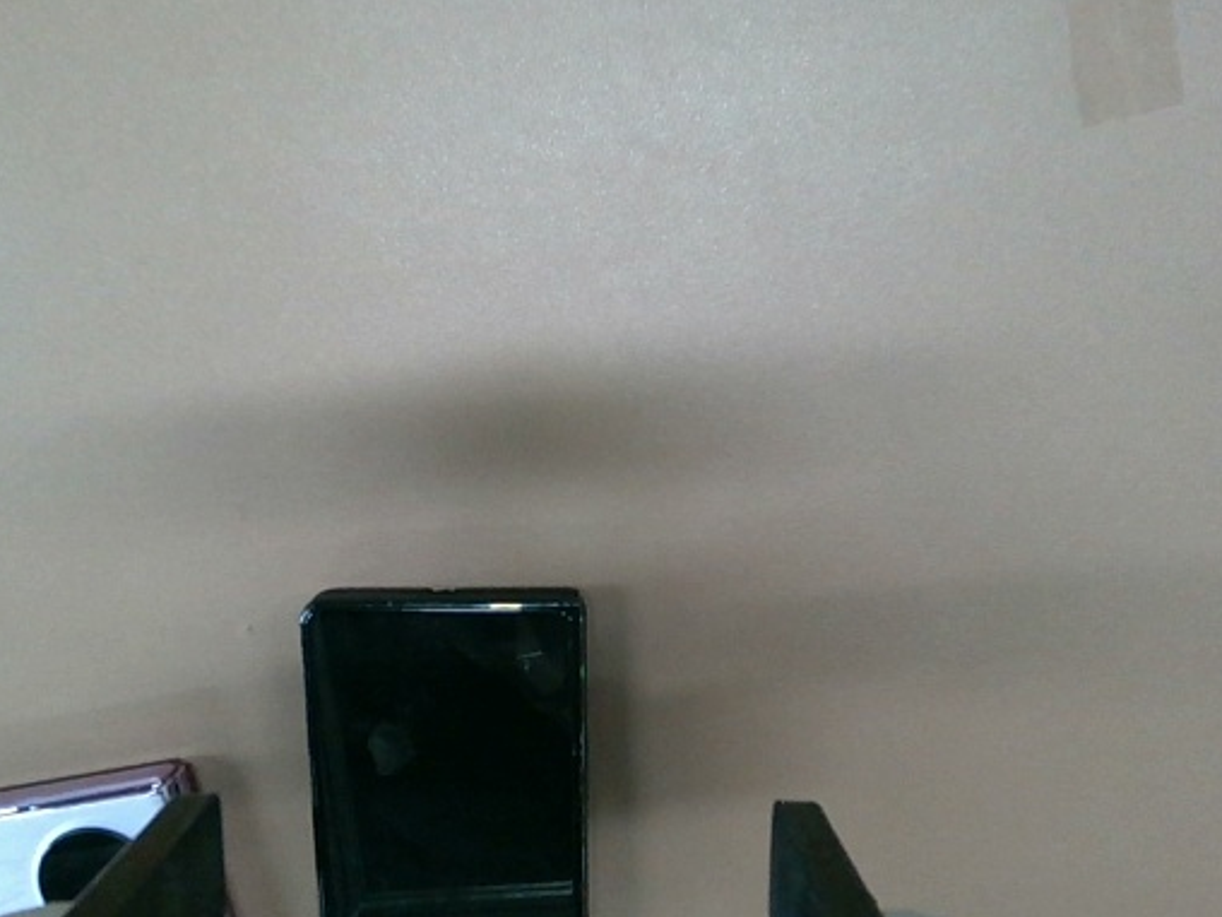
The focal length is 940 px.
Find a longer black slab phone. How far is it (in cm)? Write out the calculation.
Pixel: (446, 720)
Endpoints: (315, 813), (584, 811)
Size in pixels = sqrt((584 - 315)^2 + (813 - 811)^2) = 269 px
Actual size ≈ 6.9 cm
Distance = focal length * actual size / size in pixels = 940 * 6.9 / 269 = 24.1 cm
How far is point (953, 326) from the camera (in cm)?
22.3
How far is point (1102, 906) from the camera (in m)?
0.252
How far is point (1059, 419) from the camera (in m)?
0.227
